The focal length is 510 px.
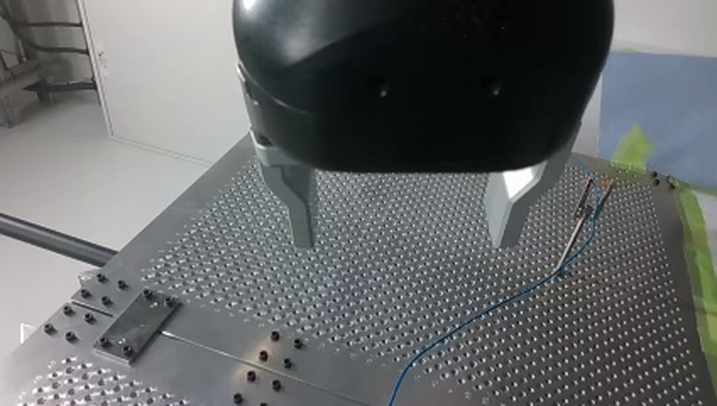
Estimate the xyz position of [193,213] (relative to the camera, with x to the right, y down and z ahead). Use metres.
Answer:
(-0.260, -0.008, 0.784)

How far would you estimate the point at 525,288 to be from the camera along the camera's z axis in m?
0.74

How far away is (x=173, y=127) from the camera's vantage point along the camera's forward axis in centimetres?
199.2

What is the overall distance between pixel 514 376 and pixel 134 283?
491 mm

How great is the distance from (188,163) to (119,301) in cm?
152.7

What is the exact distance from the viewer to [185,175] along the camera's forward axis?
201.1cm

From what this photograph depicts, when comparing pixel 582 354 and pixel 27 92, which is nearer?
pixel 582 354

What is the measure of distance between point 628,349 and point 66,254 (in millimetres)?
785

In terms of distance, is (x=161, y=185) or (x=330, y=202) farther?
(x=161, y=185)

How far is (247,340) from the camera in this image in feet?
2.02

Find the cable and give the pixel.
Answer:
[492, 308]

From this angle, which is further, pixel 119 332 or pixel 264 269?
pixel 264 269

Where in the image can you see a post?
(580, 225)

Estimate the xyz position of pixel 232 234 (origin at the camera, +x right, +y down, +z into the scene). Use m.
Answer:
(-0.195, 0.022, 0.761)

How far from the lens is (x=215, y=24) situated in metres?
1.68

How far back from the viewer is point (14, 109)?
210.3 cm

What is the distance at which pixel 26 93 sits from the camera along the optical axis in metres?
2.19

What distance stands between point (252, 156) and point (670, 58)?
112.7 centimetres

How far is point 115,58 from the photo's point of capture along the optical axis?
1.85 m
